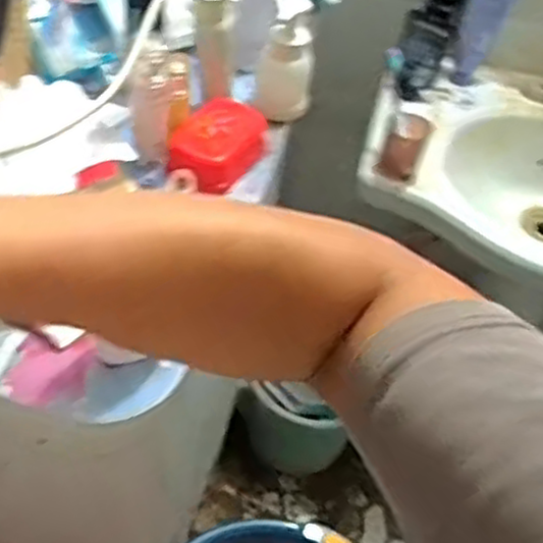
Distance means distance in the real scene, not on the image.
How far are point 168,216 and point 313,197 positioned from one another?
1246 millimetres

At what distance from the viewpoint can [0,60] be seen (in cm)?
95.3

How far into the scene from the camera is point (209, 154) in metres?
0.869

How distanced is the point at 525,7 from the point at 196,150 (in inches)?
29.11

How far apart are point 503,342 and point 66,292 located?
16.3 cm

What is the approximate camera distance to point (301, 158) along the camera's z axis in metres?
1.498

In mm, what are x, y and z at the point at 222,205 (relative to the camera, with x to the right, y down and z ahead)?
(-20, -27, 309)

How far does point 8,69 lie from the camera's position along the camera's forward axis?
0.949m

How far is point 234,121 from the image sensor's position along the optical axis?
0.901 m

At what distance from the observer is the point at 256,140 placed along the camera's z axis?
3.021ft

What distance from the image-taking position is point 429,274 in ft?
1.132

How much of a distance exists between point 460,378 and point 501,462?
33mm

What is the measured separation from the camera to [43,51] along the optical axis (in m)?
0.960

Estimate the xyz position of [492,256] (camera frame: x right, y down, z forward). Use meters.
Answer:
(0.308, -0.026, 1.133)

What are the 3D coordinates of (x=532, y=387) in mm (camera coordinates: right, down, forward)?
(87, 38, 279)

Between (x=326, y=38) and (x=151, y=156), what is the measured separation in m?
0.555

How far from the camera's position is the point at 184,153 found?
33.85 inches

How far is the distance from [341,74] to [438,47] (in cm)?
18.3
